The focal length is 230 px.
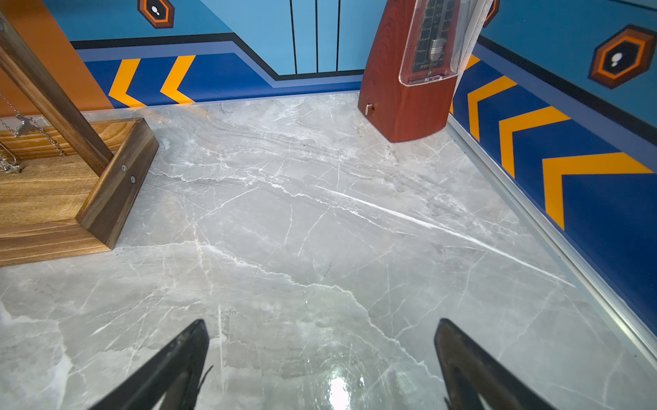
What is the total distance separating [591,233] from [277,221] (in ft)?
1.04

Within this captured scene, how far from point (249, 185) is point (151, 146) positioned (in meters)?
0.14

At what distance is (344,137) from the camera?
0.31 metres

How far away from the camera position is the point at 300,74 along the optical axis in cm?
40.9

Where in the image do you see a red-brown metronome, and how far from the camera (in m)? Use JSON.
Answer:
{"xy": [406, 89], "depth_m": 0.262}

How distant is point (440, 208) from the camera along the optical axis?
0.23 metres

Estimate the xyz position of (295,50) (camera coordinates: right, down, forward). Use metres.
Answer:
(-0.043, -0.231, 0.382)

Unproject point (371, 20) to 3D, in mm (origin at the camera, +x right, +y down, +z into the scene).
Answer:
(81, -268, 369)

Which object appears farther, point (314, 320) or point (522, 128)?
point (522, 128)

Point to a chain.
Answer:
(43, 132)

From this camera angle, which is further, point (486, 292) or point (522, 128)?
point (522, 128)

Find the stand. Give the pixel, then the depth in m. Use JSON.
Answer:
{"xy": [117, 191], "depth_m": 0.223}

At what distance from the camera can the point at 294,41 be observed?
374mm

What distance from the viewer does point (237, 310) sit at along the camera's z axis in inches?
6.82

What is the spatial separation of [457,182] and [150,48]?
1.534 feet

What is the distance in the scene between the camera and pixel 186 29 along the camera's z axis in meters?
0.34

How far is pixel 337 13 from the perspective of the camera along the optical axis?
35.5 cm

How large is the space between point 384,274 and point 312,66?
35.5 cm

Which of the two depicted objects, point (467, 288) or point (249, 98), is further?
point (249, 98)

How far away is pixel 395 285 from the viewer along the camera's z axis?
0.18 m
